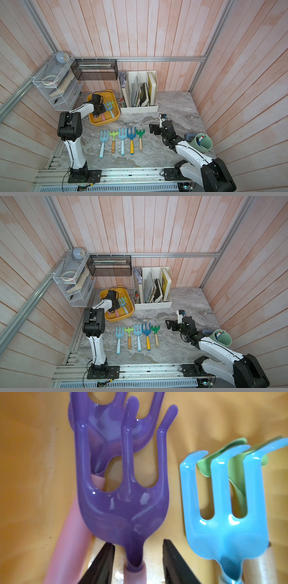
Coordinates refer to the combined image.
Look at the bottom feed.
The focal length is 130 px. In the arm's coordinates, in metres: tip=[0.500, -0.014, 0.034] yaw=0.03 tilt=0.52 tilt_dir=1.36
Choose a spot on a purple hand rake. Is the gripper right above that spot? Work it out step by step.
Purple hand rake: at (122, 511)
Spot straight below the gripper: (138, 545)
Offset right in the image ~ -0.011 m
Offset up in the image ~ 0.027 m
Image right, in the arm's axes = (cos(yaw), sin(yaw)) = (cos(0.03), sin(0.03)) = (1.000, 0.030)
Image up, in the arm's axes = (-sin(yaw), cos(yaw)) = (-0.030, 1.000)
Move = offset right * image right + offset up * image up = -0.011 * (1.000, 0.030) + 0.027 * (-0.030, 1.000) = (-0.012, 0.027) m
New position = tip + move = (0.500, -0.014) + (-0.012, 0.027) = (0.488, 0.013) m
Length of the move = sqrt((-0.012)**2 + 0.027**2) = 0.030 m
Lined up (within 0.02 m)? 0.030 >= 0.02, so no
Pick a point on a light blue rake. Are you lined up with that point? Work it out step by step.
Light blue rake: at (223, 529)
Spot straight below the gripper: (138, 545)
Offset right in the image ~ 0.074 m
Offset up in the image ~ 0.007 m
Image right, in the arm's axes = (cos(yaw), sin(yaw)) = (cos(0.03), sin(0.03)) = (1.000, 0.030)
Image up, in the arm's axes = (-sin(yaw), cos(yaw)) = (-0.030, 1.000)
Move = offset right * image right + offset up * image up = 0.074 * (1.000, 0.030) + 0.007 * (-0.030, 1.000) = (0.074, 0.009) m
New position = tip + move = (0.500, -0.014) + (0.074, 0.009) = (0.574, -0.005) m
Length of the move = sqrt(0.074**2 + 0.009**2) = 0.075 m
Lined up (within 0.02 m)? 0.075 >= 0.02, so no
